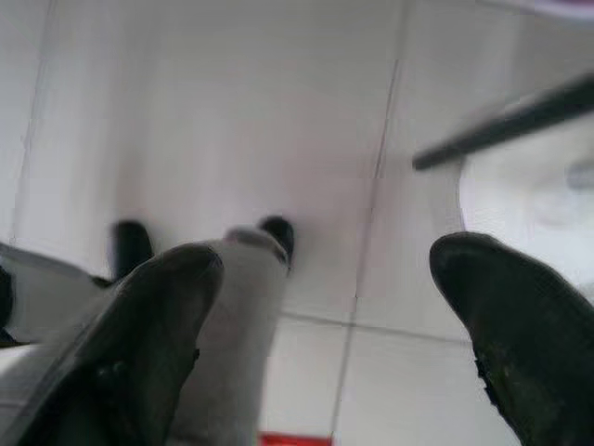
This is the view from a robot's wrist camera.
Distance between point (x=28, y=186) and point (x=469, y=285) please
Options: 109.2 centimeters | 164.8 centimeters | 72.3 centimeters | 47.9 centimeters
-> 72.3 centimeters
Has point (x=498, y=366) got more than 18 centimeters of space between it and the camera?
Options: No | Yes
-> No
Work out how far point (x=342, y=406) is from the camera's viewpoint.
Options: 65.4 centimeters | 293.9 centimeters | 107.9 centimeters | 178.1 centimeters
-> 65.4 centimeters
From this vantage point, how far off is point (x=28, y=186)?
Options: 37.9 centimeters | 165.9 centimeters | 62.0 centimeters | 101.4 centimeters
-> 62.0 centimeters
